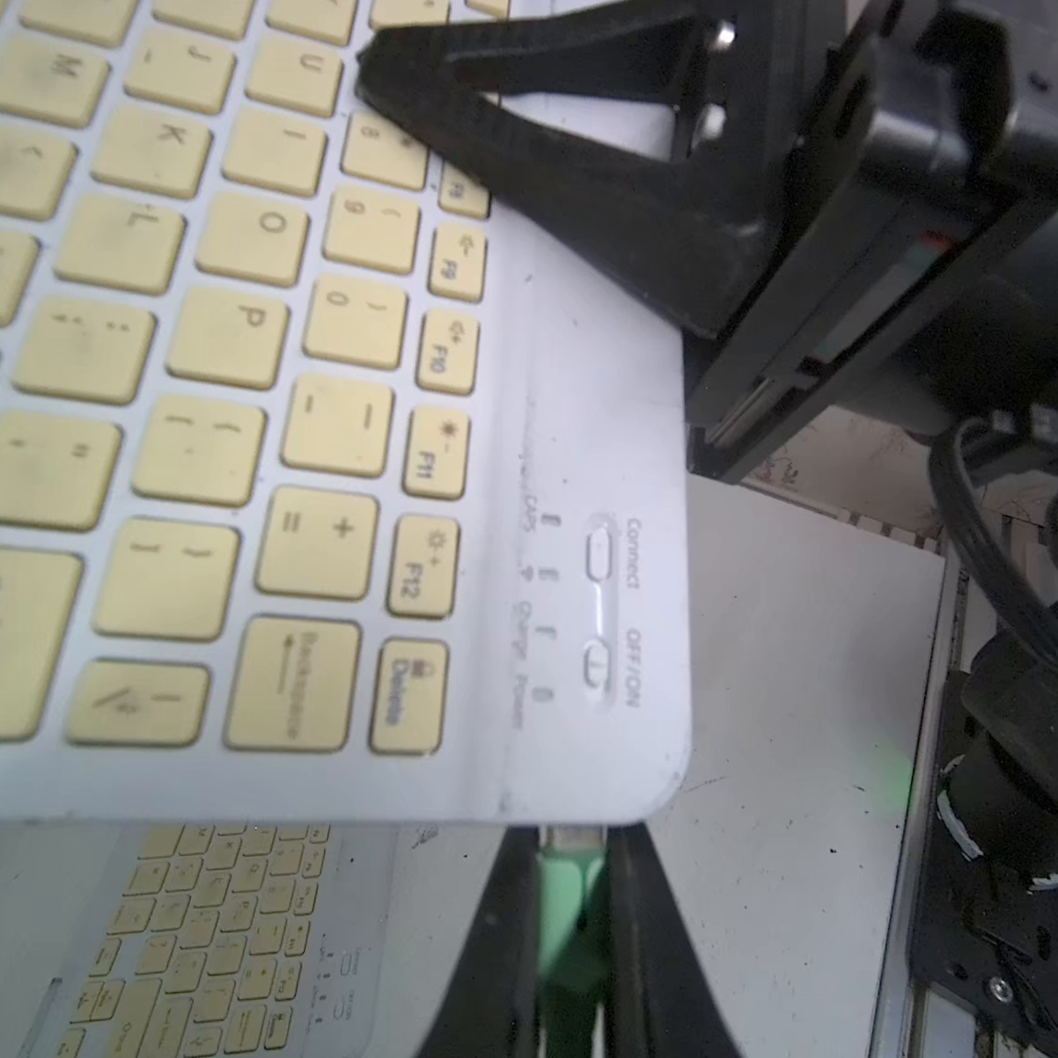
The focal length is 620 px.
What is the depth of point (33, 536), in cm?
7.8
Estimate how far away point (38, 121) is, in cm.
9.7
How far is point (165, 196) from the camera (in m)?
0.098
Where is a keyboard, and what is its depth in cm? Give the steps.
Pixel: (227, 949)
Endpoints: (75, 939), (383, 939)
Size in the image = 383 − 75 = 308 px
True size ≈ 14.8 cm
Distance from the camera = focal length × true size / size in the image = 620 × 14.8 / 308 = 29.8 cm
